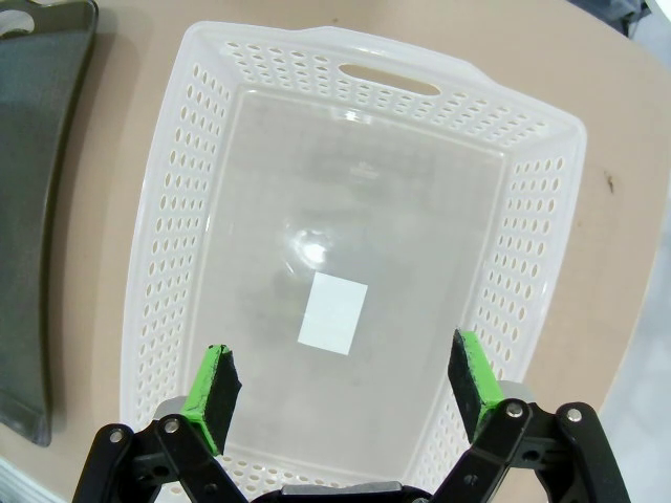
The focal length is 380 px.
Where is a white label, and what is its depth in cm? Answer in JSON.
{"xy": [333, 315], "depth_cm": 25.5}
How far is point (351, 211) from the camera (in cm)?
24.5
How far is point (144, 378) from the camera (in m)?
0.20
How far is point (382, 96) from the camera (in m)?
0.21
